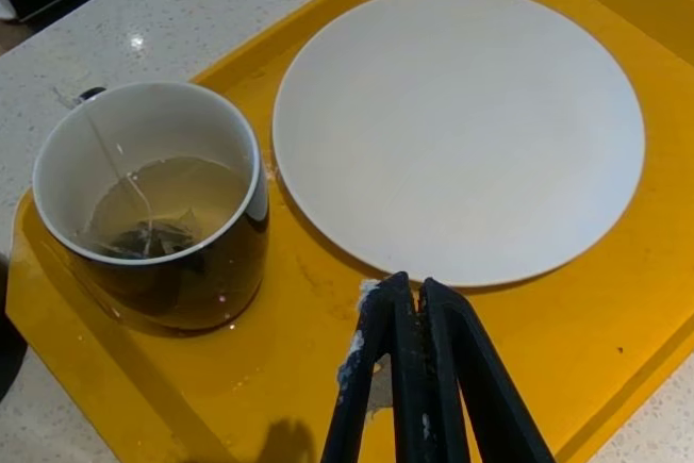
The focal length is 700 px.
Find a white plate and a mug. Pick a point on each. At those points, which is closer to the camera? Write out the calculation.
White plate: pixel (461, 120), depth ≈ 39.3 cm
Mug: pixel (144, 122), depth ≈ 29.8 cm
Compare the depths: 29.8 < 39.3
Closer: mug
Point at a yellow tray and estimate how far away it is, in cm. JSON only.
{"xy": [205, 404], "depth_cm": 33.0}
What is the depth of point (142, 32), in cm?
42.7
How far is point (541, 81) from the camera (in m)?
0.402
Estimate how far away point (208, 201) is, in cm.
31.3
